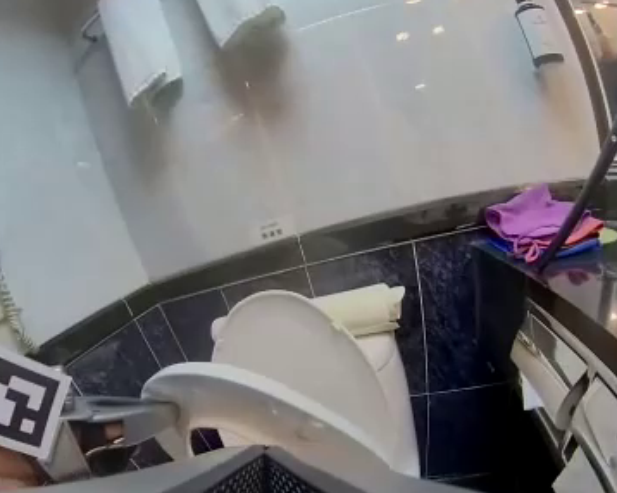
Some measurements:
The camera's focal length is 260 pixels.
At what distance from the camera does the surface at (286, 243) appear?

It's roughly 57.6 centimeters from the lens.

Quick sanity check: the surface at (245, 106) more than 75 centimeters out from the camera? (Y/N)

N

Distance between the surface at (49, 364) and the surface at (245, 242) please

Around 50.1 centimeters, point to point.

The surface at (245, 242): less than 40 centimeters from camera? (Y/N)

N

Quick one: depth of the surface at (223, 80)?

I'd say 52.4 centimeters.

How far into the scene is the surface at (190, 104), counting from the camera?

The surface at (190, 104) sits about 54.5 centimeters away.

